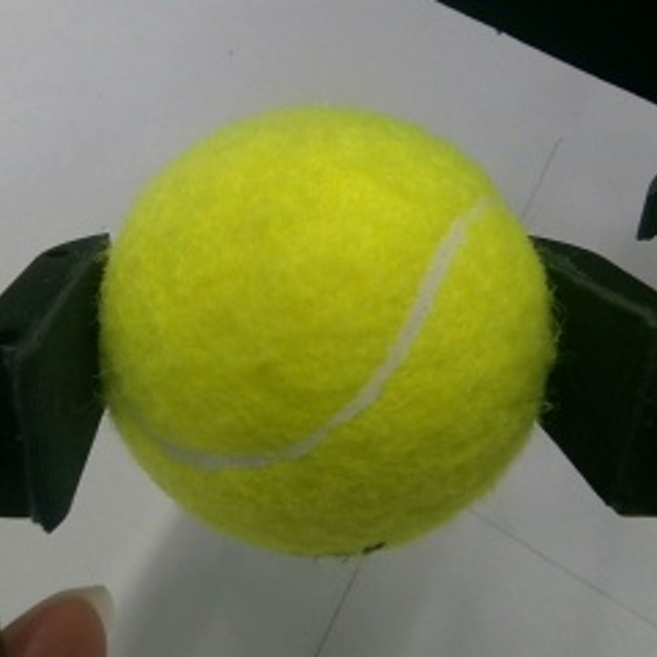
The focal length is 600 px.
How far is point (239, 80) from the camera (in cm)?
26.5
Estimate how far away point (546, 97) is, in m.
0.296
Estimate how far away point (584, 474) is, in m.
0.090
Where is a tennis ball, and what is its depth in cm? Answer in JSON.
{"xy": [327, 340], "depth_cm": 7.6}
